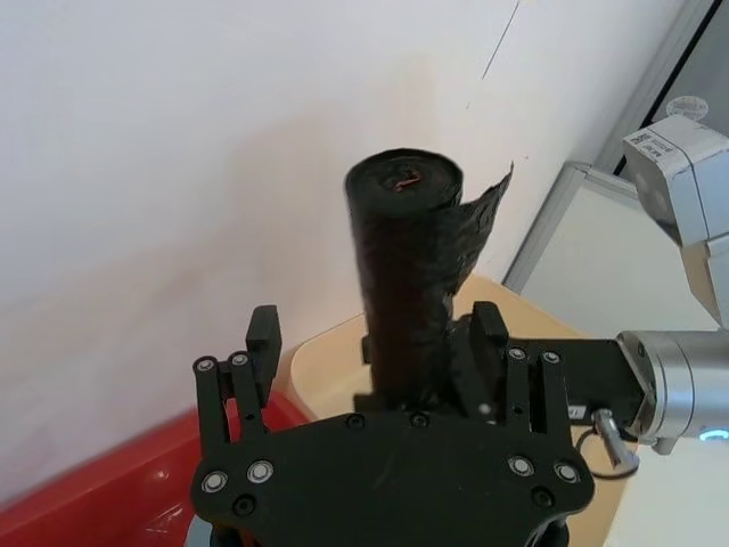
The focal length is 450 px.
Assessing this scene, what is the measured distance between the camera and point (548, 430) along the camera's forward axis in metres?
0.128

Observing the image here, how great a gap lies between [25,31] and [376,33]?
0.568ft

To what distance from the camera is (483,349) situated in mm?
162

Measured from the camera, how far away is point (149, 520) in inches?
11.22

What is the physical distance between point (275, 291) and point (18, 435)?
15.0 cm

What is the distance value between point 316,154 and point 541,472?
0.685ft

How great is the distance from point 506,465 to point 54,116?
0.574ft

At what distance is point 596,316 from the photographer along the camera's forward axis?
2.867 feet

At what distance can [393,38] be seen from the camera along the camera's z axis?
10.50 inches

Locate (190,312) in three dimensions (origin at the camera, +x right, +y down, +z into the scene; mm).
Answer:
(-94, 21, 244)

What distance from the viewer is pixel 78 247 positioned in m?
0.177

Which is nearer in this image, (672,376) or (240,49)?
(240,49)

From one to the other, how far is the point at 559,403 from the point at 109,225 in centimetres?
18.1

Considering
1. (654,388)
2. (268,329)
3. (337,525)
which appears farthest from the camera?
(654,388)

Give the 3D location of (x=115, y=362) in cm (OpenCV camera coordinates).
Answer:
(-12.3, 4.4, 22.0)

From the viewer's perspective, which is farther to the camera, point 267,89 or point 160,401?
point 160,401

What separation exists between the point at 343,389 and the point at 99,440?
221 mm

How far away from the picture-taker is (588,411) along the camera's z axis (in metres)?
0.226

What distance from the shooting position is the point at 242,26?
0.187 meters

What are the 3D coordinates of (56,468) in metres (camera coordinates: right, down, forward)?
(-0.156, 0.098, 0.225)

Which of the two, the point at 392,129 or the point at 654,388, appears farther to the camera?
the point at 392,129

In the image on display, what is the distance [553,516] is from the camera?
0.321 ft

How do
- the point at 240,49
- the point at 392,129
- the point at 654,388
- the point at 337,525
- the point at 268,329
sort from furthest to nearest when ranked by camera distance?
1. the point at 392,129
2. the point at 654,388
3. the point at 240,49
4. the point at 268,329
5. the point at 337,525
